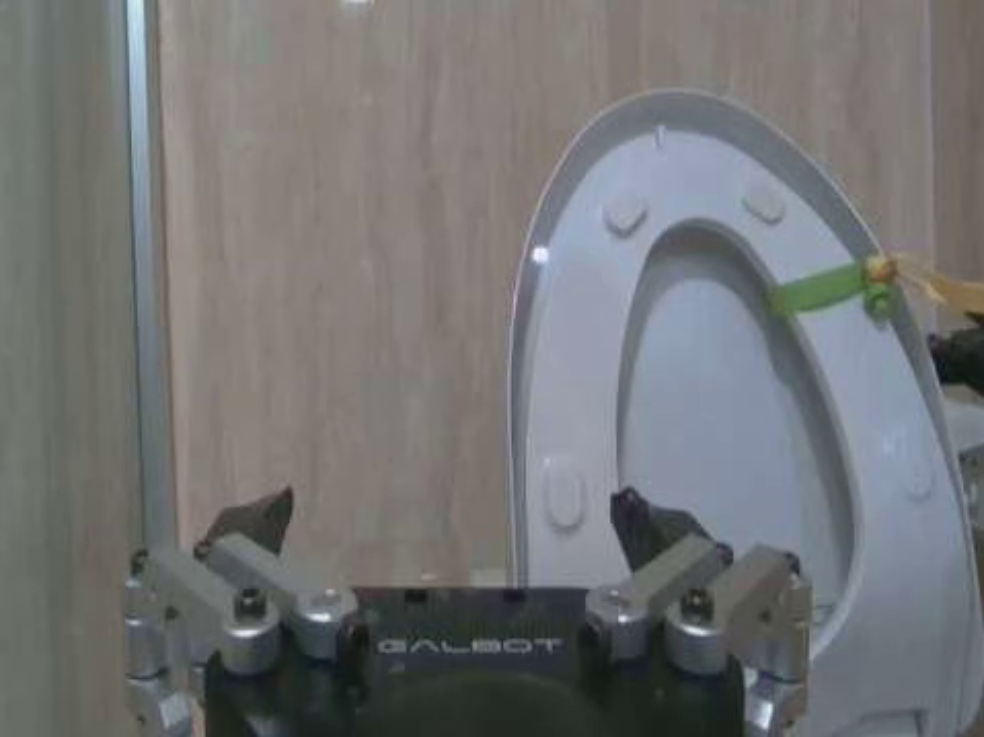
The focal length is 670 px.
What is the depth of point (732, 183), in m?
0.63
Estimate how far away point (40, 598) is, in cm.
72.9
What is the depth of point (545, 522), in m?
0.56
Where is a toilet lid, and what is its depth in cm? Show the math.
Position in the image: (660, 380)
Opposite edges: (510, 373), (933, 373)
Apparent size = 933 - 510 = 423 px
True size ≈ 36.5 cm
Depth = focal length × true size / apparent size = 670 × 36.5 / 423 = 57.8 cm
